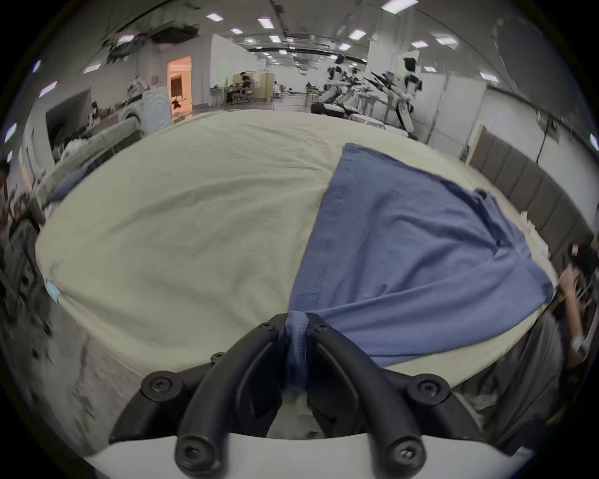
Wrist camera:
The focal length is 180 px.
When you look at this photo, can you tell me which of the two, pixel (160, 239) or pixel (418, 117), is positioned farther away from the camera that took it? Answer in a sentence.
Pixel (418, 117) is further.
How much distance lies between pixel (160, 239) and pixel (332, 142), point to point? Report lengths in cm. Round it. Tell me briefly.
Estimated: 40 centimetres.
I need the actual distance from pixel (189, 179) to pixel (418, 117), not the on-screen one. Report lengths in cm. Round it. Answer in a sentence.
It comes to 446 centimetres.
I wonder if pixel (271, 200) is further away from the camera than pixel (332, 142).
no
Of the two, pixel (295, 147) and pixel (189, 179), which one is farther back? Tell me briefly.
Probably pixel (295, 147).
